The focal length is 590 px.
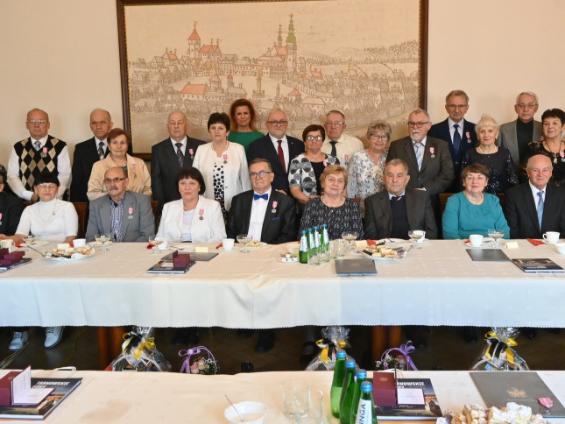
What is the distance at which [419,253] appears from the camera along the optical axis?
11.3 feet

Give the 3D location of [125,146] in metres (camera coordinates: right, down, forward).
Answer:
(-1.31, -0.55, 4.98)

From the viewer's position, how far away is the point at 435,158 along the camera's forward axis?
15.9ft

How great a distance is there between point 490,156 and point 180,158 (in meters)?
2.65

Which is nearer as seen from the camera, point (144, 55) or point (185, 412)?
point (185, 412)

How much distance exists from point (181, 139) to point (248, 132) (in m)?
0.71

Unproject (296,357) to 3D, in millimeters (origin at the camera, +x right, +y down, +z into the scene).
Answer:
(92, 939, 3785)

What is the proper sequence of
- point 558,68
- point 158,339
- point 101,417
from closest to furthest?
point 101,417 < point 158,339 < point 558,68

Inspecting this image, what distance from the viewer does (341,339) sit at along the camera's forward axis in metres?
3.11

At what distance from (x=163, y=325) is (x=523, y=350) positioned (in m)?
2.33

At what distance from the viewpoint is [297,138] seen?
553cm

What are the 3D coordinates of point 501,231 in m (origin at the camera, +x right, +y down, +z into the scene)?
(1.34, 0.12, 3.55)

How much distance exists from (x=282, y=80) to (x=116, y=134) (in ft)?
6.03

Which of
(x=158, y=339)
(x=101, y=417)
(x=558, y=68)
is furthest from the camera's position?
(x=558, y=68)

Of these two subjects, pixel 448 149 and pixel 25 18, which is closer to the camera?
pixel 448 149

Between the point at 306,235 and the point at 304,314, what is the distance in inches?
20.1

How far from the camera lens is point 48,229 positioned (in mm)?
4335

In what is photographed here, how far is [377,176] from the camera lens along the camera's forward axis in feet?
15.4

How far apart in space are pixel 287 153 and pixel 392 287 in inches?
96.2

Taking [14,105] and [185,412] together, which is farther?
[14,105]

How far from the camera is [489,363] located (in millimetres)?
2925

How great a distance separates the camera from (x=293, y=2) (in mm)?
5843

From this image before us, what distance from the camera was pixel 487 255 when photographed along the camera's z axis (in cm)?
333
